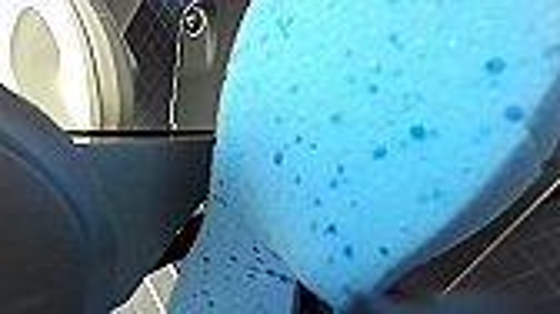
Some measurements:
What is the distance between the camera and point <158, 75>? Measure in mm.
927 millimeters.
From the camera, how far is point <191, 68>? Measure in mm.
576 millimeters.
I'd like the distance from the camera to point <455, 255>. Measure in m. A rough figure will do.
0.36 meters.
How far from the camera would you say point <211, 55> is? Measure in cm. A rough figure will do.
55 centimeters.
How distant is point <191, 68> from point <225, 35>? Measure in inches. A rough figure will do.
4 inches.
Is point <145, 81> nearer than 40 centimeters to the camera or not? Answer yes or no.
No.
